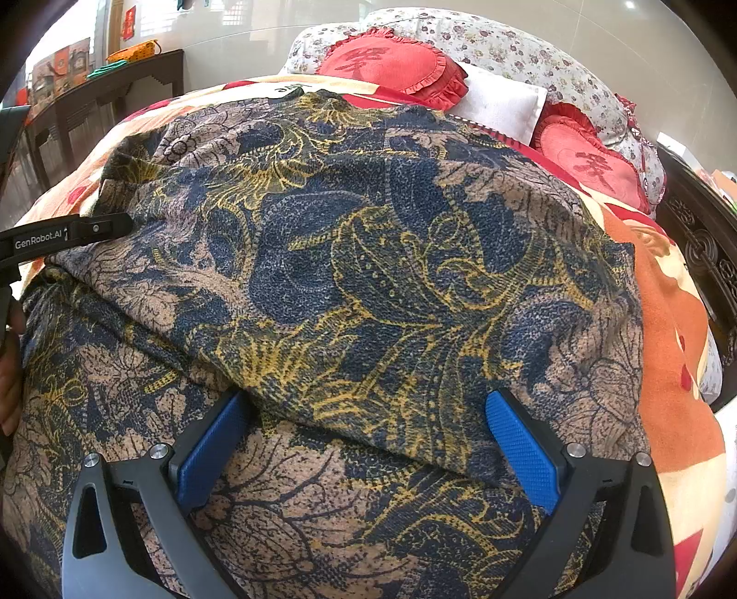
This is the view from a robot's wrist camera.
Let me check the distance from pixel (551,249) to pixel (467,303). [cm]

6.3 centimetres

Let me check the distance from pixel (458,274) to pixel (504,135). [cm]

27.2 centimetres

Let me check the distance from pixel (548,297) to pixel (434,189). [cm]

8.1 centimetres

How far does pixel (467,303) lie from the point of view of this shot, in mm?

120 millimetres

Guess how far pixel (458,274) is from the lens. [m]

0.125 metres

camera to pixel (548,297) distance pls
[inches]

4.7 inches

